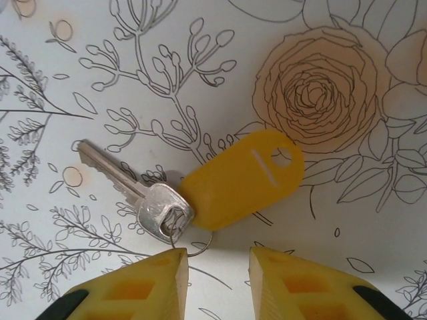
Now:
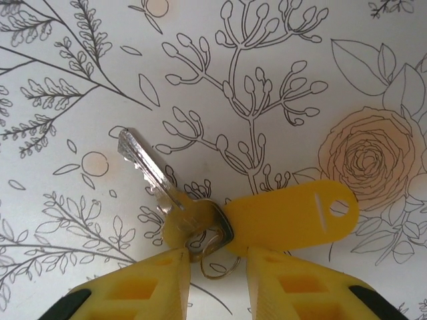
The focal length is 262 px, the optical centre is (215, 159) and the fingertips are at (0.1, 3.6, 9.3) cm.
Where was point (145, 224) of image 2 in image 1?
[125, 217]
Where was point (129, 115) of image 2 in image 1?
[79, 129]
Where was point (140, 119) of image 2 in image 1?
[88, 130]
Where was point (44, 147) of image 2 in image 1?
[37, 173]
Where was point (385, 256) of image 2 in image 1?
[386, 198]
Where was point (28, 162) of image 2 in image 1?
[32, 188]
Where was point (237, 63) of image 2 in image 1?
[141, 49]
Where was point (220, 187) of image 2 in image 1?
[171, 168]
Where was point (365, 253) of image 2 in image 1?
[357, 200]
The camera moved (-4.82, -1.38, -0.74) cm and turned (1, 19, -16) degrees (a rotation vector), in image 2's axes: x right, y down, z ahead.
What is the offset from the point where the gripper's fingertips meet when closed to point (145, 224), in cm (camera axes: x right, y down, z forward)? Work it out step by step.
Match in image 1: (125, 217)
Lens distortion: small
With the camera's turn undone = (125, 217) rotated by (-1, -19, 16) degrees = (-6, 188)
Parallax in x = -6 - 145 = -151 px
Pixels from centre = -6 - 215 = -221 px
Depth = (focal length · move right - pixels from centre · move ahead) / parallax = (262 · (-4.82) - (-221) · (-0.74)) / (-151) = (-1262.84 - 163.54) / (-151) = -1426.38 / (-151) = 9.4 cm
Right of the camera = (x - centre x) · depth / focal length = (145 - 215) · 9.4 / 262 = -2.5 cm
Down from the camera = (y - centre y) · depth / focal length = (224 - 159) · 9.4 / 262 = 2.3 cm
Offset = (right, down, depth) - fingertips = (-2.5, 2.3, 9.4) - (0.1, 3.6, 9.3) = (-2.6, -1.3, 0.1) cm
Would closing now pinch that exact spot? maybe
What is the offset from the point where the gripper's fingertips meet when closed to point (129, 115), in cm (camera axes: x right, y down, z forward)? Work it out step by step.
Match in image 1: (79, 129)
Lens distortion: small
With the camera's turn undone = (79, 129) rotated by (-1, -19, 16) degrees = (-39, 66)
Parallax in x = -39 - 129 = -168 px
Pixels from centre = -39 - 215 = -254 px
Depth = (focal length · move right - pixels from centre · move ahead) / parallax = (262 · (-4.82) - (-254) · (-0.74)) / (-168) = (-1262.84 - 187.96) / (-168) = -1450.8 / (-168) = 8.6 cm
Right of the camera = (x - centre x) · depth / focal length = (129 - 215) · 8.6 / 262 = -2.8 cm
Down from the camera = (y - centre y) · depth / focal length = (115 - 159) · 8.6 / 262 = -1.4 cm
Offset = (right, down, depth) - fingertips = (-2.8, -1.4, 8.6) - (0.1, 3.6, 9.3) = (-2.9, -5.0, -0.7) cm
Would closing now pinch that exact spot? no
